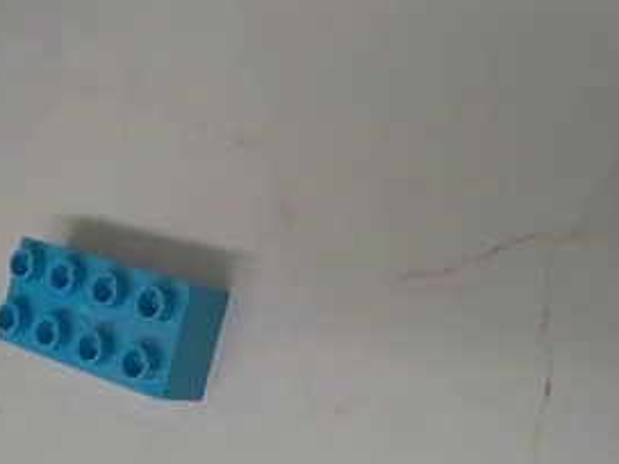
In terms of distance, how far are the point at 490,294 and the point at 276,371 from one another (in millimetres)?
59

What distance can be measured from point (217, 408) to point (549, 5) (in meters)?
0.131

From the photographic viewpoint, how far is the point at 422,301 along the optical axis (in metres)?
0.220

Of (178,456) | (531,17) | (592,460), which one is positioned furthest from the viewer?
(178,456)

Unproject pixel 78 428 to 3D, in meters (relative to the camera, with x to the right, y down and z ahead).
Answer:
(-0.069, 0.059, 0.259)

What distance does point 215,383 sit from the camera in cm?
24.1

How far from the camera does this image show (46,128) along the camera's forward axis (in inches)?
11.30

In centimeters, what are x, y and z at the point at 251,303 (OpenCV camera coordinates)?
(-1.6, 2.0, 24.1)

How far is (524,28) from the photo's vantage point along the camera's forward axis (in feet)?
0.727

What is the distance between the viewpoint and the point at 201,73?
0.863 feet

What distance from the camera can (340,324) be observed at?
228mm

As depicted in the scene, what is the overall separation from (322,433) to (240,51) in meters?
0.110

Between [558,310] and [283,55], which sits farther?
[283,55]

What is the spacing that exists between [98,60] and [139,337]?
0.322 feet

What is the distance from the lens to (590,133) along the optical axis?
0.210m

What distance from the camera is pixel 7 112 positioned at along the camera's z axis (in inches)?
11.69

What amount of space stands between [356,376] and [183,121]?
9.3 centimetres

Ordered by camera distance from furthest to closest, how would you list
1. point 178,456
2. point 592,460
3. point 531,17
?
point 178,456 → point 531,17 → point 592,460

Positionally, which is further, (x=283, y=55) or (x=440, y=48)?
(x=283, y=55)

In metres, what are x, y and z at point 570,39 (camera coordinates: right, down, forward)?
(0.060, -0.044, 0.216)

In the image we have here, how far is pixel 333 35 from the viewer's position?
0.805 ft

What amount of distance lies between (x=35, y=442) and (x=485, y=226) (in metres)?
0.151

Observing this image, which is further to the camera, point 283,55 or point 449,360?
point 283,55
